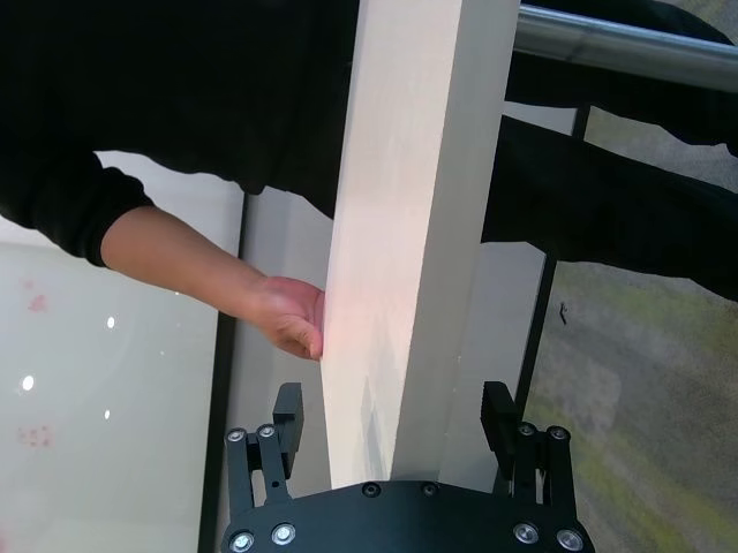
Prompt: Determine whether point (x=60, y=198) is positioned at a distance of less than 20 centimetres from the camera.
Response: nope

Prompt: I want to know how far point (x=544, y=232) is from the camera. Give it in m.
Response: 0.627 metres

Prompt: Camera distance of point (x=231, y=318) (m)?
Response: 1.354 metres

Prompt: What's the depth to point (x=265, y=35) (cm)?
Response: 47.9 centimetres

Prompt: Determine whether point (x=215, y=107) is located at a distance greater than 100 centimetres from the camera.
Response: nope

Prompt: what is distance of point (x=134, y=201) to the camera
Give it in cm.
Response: 53.7 centimetres

